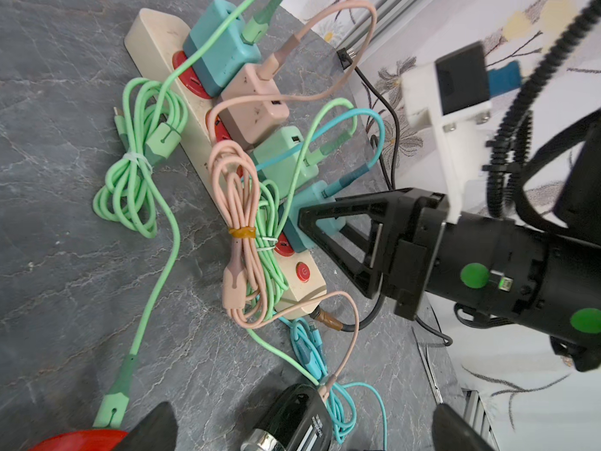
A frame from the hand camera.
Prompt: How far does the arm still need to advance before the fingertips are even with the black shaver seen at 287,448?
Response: approx. 5.0 centimeters

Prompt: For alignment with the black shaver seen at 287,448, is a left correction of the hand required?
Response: yes

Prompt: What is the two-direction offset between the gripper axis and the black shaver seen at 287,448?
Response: left 1.2 centimeters and down 9.6 centimeters

